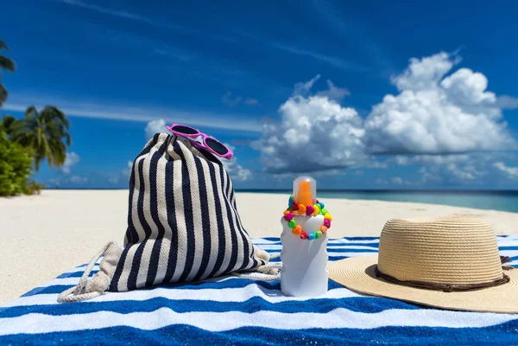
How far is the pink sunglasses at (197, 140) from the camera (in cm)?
66.9
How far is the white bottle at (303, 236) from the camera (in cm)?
53.0
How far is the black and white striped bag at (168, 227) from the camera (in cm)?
59.0
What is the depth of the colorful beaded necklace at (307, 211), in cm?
52.0
